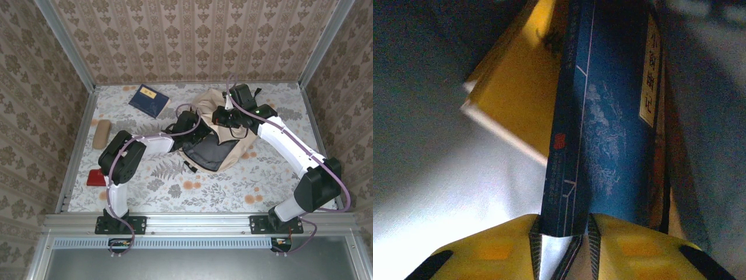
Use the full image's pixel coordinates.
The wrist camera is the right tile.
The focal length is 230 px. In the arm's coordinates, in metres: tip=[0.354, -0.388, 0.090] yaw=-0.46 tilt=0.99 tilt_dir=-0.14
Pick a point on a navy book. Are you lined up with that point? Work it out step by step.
Navy book: at (606, 116)
Where the gripper would land if it went straight down: (565, 223)
Gap right in the picture ≈ 0.038 m
Gap up in the picture ≈ 0.041 m
Picture right, in the arm's axes = (cos(yaw), sin(yaw)) = (cos(-0.46), sin(-0.46)) = (0.896, -0.444)
Picture up, in the arm's axes = (-sin(yaw), cos(yaw)) = (0.444, 0.896)
Move = gap right · picture right + gap up · picture up = 0.038 · (0.896, -0.444) + 0.041 · (0.444, 0.896) = (0.052, 0.020) m
New position = tip + move = (0.354, -0.388) + (0.052, 0.020) = (0.406, -0.368) m
Distance to move = √(0.052² + 0.020²) = 0.056 m
Lined up (within 0.02 m)? 0.056 ≥ 0.02, so no
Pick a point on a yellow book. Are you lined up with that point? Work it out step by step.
Yellow book: at (521, 99)
Where the gripper would land if it went straight down: (565, 223)
Gap right in the picture ≈ 0.009 m, ignoring height (the point only appears left of the landing spot because of the viewpoint)
Gap up in the picture ≈ 0.050 m
Picture right, in the arm's axes = (cos(yaw), sin(yaw)) = (cos(-0.46), sin(-0.46)) = (0.896, -0.444)
Picture up, in the arm's axes = (-sin(yaw), cos(yaw)) = (0.444, 0.896)
Move = gap right · picture right + gap up · picture up = 0.009 · (0.896, -0.444) + 0.050 · (0.444, 0.896) = (0.030, 0.041) m
New position = tip + move = (0.354, -0.388) + (0.030, 0.041) = (0.384, -0.347) m
Distance to move = √(0.030² + 0.041²) = 0.051 m
Lined up (within 0.02 m)? 0.051 ≥ 0.02, so no
